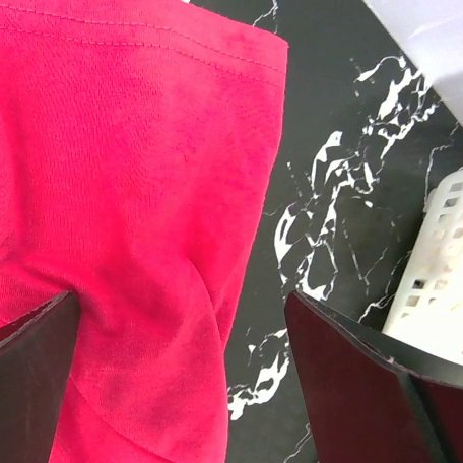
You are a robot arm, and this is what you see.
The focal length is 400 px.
Can you tell me whether the red cloth at [54, 146] is more than 32 mm from the gripper's fingertips in a straight line? Answer in JSON.
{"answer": true}
If the gripper picked up the white basket at [447, 314], would it bring it closer to the camera or farther from the camera to place it at the red cloth at [54, 146]? Answer in JSON.
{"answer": "closer"}
Relative position in the image: is the red cloth at [54, 146] right or left of the white basket at [447, 314]? Answer in JSON.
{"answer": "left"}
Image-space vertical direction needed to move the red cloth at [54, 146] onto the white basket at [447, 314]: up or down? Answer in JSON.
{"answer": "down"}
